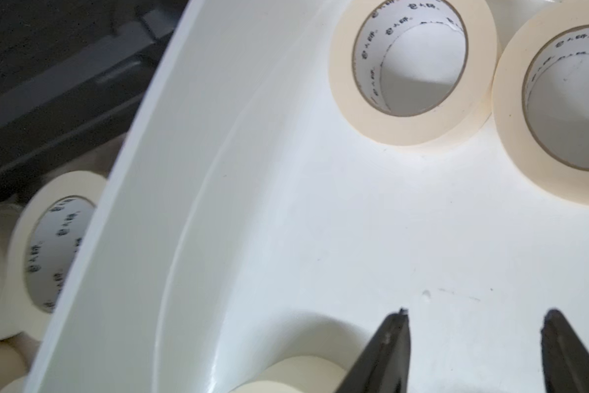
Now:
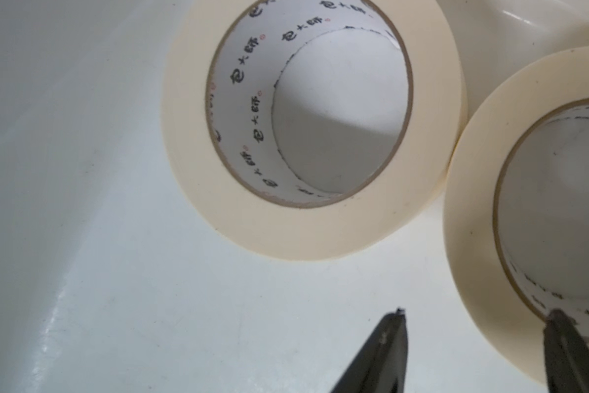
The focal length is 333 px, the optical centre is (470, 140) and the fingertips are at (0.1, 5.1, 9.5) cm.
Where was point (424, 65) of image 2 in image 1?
[473, 26]
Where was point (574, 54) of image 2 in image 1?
[563, 3]
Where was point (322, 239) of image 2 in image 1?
[419, 131]
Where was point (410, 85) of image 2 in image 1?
[465, 38]
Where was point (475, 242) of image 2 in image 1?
[513, 120]
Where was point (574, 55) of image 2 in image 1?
[562, 3]
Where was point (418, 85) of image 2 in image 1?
[471, 37]
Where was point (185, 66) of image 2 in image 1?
[340, 50]
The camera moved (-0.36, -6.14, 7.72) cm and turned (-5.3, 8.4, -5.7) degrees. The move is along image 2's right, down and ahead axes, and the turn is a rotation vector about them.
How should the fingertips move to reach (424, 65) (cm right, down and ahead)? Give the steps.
Match in image 1: (473, 26)
Lens distortion: small, but non-square pixels can throw off triangulation
Depth ≈ 12.4 cm
Right of the camera ≈ -1.7 cm
Down from the camera ≈ -2.6 cm
From the fingertips = (right, down, depth) − fingertips = (-1.7, -2.6, 12.4) − (0.1, 5.1, 9.5) = (-1.8, -7.7, 2.9) cm
Would the fingertips close on that exact spot? no
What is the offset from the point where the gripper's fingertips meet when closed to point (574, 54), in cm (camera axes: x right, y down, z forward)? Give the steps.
Match in image 1: (563, 3)
Lens distortion: small, but non-square pixels can throw off triangulation
Depth ≈ 12.3 cm
Right of the camera ≈ 3.9 cm
Down from the camera ≈ -3.0 cm
From the fingertips = (right, down, depth) − fingertips = (3.9, -3.0, 12.3) − (0.1, 5.1, 9.5) = (3.8, -8.1, 2.8) cm
Would the fingertips close on that exact spot? no
